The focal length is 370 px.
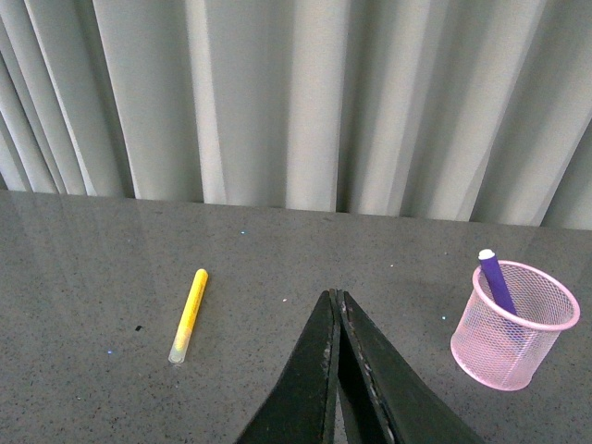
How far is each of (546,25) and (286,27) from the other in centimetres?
35.3

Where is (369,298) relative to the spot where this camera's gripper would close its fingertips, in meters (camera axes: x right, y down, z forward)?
(0.083, 0.067, 0.361)

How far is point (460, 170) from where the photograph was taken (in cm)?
60.0

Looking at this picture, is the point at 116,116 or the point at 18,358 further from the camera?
the point at 116,116

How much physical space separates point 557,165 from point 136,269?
0.643 m

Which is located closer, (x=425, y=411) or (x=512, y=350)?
(x=425, y=411)

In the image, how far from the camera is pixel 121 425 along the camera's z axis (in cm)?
31.3

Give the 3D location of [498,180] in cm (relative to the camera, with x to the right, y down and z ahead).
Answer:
(35.0, -8.1, 63.5)

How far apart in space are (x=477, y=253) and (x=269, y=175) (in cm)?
35.9

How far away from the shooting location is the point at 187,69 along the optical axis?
21.73 inches

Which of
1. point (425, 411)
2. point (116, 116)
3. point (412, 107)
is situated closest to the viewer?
point (425, 411)

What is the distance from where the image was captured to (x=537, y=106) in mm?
553

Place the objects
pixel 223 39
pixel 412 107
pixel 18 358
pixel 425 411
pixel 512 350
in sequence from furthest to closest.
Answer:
pixel 412 107 > pixel 223 39 > pixel 18 358 > pixel 512 350 > pixel 425 411

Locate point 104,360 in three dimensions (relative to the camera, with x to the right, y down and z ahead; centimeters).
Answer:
(-19.2, 13.3, 36.7)

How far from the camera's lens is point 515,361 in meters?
0.336

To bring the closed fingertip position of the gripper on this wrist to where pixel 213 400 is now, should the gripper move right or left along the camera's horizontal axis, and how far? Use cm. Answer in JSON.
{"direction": "left", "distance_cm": 8.5}

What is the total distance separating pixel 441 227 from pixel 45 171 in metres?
0.684

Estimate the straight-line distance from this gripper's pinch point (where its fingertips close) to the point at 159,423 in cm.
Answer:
29.0

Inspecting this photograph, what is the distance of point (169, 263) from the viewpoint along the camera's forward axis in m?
0.503

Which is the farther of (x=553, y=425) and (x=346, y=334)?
(x=553, y=425)

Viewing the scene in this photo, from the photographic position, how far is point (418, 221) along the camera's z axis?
0.639 metres

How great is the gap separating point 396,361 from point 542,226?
2.412 feet

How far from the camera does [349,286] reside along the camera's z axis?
0.482 m

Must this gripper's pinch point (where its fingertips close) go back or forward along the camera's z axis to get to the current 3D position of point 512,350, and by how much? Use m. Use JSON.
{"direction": "forward", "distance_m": 0.227}

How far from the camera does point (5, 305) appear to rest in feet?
1.393

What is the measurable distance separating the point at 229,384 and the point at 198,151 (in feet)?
1.377

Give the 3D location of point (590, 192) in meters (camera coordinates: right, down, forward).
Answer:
(0.491, -0.058, 0.609)
